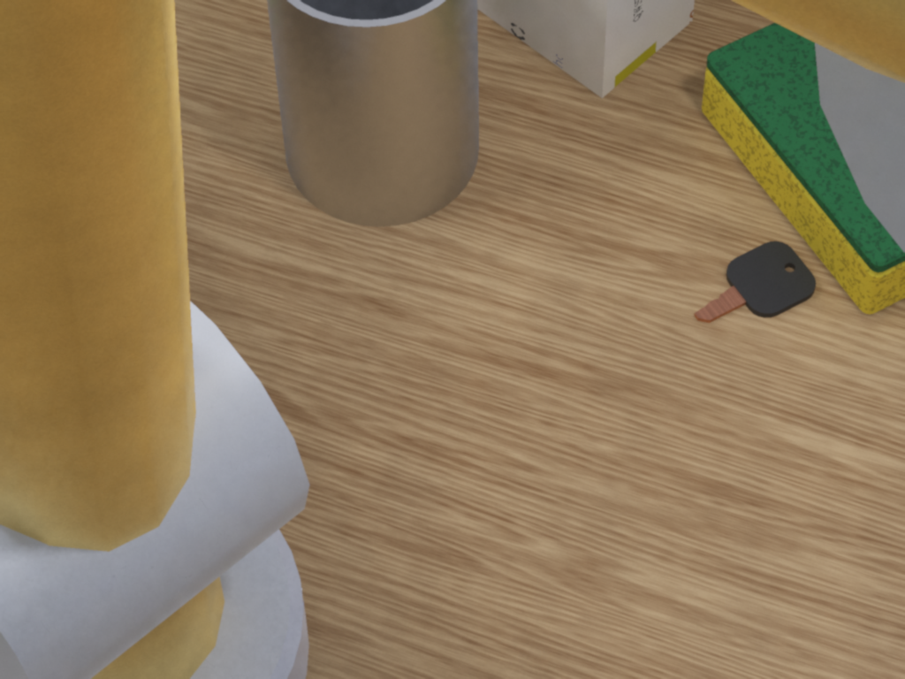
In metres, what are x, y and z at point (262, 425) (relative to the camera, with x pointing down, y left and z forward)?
(0.025, 0.054, 0.703)

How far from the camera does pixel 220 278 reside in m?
0.905

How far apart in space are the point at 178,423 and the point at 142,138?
0.148m

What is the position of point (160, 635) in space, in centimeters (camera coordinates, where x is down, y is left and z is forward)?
(8.9, 8.8, 74.4)

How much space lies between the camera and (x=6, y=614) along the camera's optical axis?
0.669 m

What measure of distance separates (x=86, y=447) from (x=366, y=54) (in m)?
0.252

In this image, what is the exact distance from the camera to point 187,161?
0.935m

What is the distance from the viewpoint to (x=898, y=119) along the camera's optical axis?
414 mm

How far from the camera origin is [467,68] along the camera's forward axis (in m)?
0.873

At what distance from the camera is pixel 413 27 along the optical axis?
2.715 ft

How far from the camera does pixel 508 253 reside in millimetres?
909

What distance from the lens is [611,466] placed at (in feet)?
2.818

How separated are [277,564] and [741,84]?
25.7cm

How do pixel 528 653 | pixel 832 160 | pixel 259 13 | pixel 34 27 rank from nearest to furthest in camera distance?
pixel 34 27 → pixel 528 653 → pixel 832 160 → pixel 259 13

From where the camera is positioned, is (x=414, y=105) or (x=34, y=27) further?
(x=414, y=105)

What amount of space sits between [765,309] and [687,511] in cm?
8.8

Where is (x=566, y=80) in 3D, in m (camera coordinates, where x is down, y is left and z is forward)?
(-0.100, -0.044, 0.954)

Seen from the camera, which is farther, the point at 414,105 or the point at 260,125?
the point at 260,125

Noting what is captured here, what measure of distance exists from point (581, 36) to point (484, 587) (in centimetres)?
22.3

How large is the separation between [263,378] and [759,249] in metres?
0.188

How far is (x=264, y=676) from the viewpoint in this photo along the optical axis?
77.8 cm

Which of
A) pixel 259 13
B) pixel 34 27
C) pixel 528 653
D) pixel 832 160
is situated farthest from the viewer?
pixel 259 13
